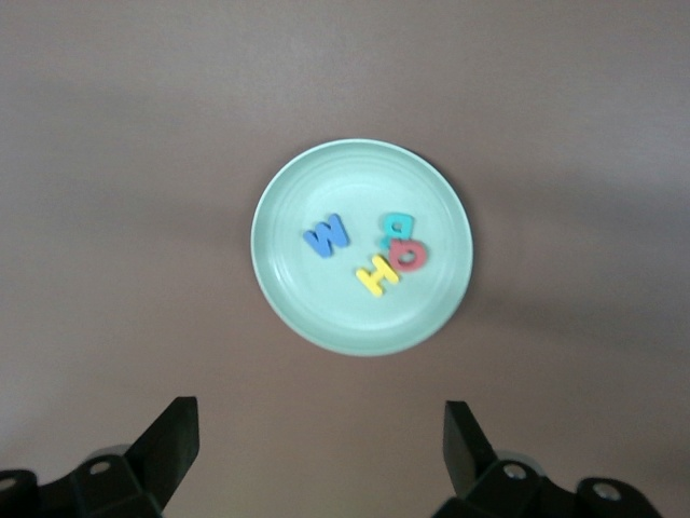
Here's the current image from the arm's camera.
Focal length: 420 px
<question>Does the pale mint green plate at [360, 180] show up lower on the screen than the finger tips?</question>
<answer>No.</answer>
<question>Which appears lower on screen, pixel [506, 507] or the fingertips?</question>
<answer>In the frame, pixel [506, 507] appears lower than the fingertips.</answer>
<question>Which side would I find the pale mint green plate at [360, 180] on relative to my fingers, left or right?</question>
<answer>Right!</answer>
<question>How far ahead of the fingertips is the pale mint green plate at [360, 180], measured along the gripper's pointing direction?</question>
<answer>Close to 22.2 centimeters.</answer>
